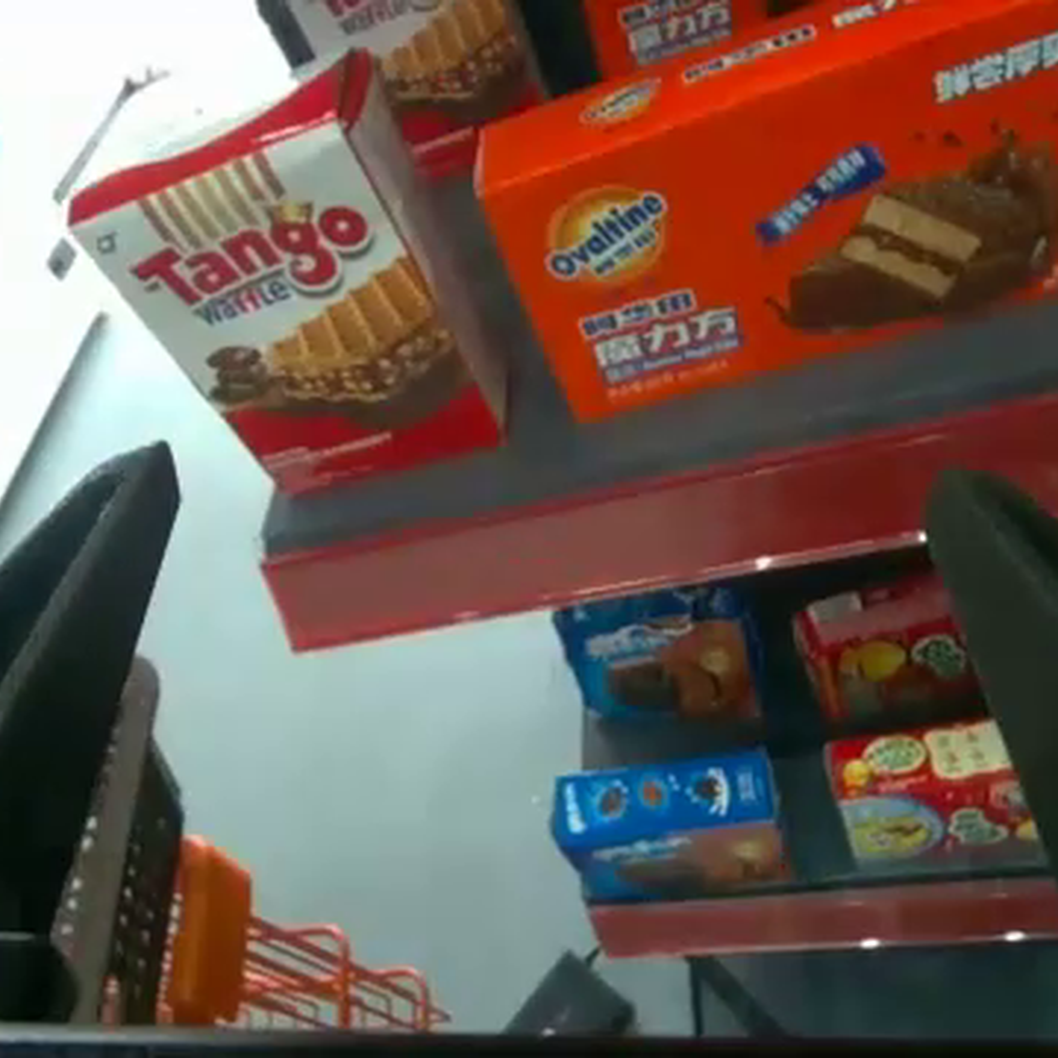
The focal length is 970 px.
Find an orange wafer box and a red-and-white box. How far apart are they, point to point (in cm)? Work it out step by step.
Orange wafer box: pixel (789, 201), depth ≈ 28.3 cm
Red-and-white box: pixel (260, 233), depth ≈ 30.0 cm
Difference in the image plane ≈ 15.8 cm
Depth difference = 30.0 − 28.3 = 1.7 cm
Total distance = √(difference in the image plane² + depth difference²) = √(15.8² + 1.7²) = 15.9 cm
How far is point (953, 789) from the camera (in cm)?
58.1
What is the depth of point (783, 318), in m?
0.32
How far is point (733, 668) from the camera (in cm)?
71.0
